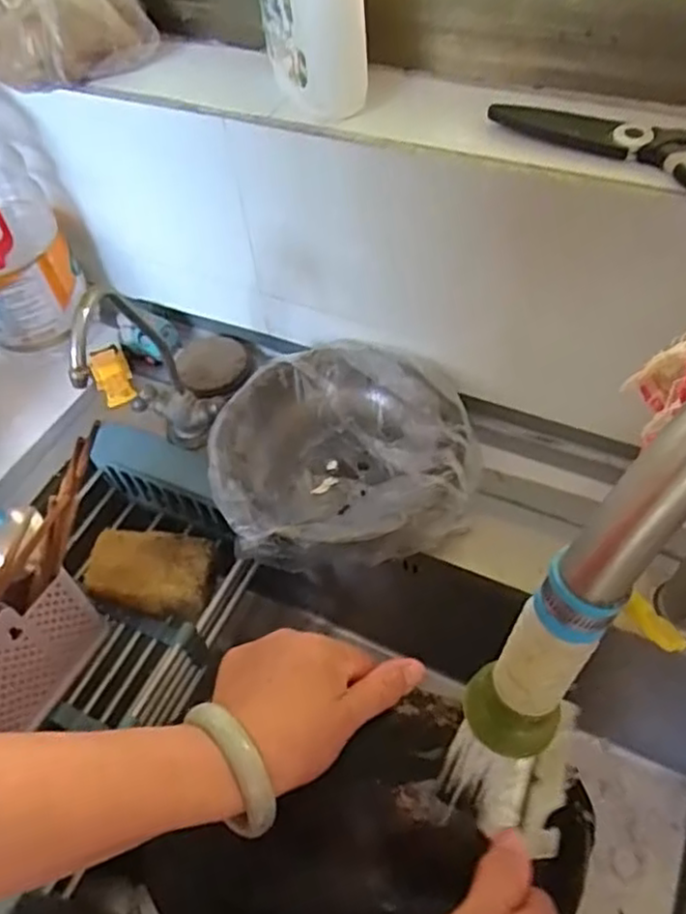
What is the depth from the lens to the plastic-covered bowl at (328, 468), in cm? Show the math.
Opposite edges: (208, 456), (481, 456)
Real size parallel to the image plane ≈ 23.2 cm
Size in the image = 481 - 208 = 273 px
Focal length ≈ 700 px
Distance = focal length × real size / size in the image = 700 × 23.2 / 273 = 59.5 cm
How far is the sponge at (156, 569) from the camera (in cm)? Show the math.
Opposite edges: (83, 574), (211, 574)
Real size parallel to the image plane ≈ 11.4 cm
Size in the image = 211 - 83 = 128 px
Distance = focal length × real size / size in the image = 700 × 11.4 / 128 = 62.3 cm
